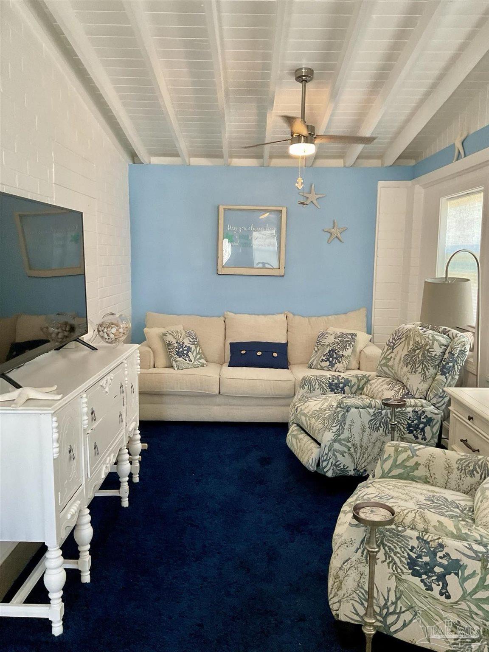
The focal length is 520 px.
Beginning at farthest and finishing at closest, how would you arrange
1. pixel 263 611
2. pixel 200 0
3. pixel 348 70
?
pixel 348 70, pixel 200 0, pixel 263 611

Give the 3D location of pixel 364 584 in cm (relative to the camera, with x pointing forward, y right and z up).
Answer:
(180, 42, -91)

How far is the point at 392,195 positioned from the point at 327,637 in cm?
439

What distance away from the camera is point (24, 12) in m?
2.73

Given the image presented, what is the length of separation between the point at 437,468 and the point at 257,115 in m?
3.34

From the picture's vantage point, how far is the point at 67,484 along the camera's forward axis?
2.04 m

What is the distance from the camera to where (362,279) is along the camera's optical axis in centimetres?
550

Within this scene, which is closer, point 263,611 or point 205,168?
point 263,611

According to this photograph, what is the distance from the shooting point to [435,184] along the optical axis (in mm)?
4766

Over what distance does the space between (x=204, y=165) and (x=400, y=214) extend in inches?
83.0

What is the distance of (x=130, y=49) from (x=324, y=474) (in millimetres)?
2987

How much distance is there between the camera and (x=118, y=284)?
16.1 feet

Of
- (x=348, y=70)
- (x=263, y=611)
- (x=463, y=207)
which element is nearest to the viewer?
(x=263, y=611)

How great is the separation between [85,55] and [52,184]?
2.75 feet

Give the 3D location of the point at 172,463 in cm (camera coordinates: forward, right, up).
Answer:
(368, -52, -99)

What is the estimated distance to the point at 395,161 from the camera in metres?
5.35

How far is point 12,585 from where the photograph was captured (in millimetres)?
2340

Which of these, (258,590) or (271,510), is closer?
(258,590)

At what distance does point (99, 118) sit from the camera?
418cm

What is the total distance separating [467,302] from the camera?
3.20m

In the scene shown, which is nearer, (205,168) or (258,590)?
(258,590)

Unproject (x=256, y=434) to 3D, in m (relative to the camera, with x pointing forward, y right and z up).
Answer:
(4.35, 0.10, -0.92)

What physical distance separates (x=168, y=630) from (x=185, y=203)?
417 cm
